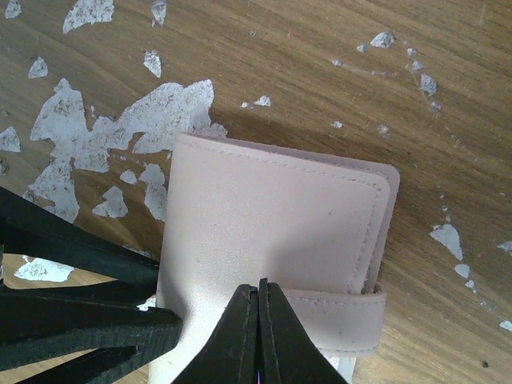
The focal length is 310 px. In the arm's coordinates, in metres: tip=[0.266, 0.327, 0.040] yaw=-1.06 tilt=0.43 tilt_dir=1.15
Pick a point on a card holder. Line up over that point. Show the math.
Card holder: at (296, 218)
Spot straight below the gripper: (277, 268)
Offset right in the picture ≈ 0.011 m
Offset up in the picture ≈ 0.025 m
Picture right, in the arm's axes = (cos(yaw), sin(yaw)) = (cos(-1.06), sin(-1.06)) = (0.489, -0.872)
Picture up, in the arm's axes = (-sin(yaw), cos(yaw)) = (0.872, 0.489)
Move = offset right × picture right + offset up × picture up = 0.011 × (0.489, -0.872) + 0.025 × (0.872, 0.489) = (0.027, 0.003) m
New position = tip + move = (0.266, 0.327) + (0.027, 0.003) = (0.293, 0.330) m
Distance to move = √(0.027² + 0.003²) = 0.027 m
Lined up already (within 0.02 m)? 0.027 ≥ 0.02, so no
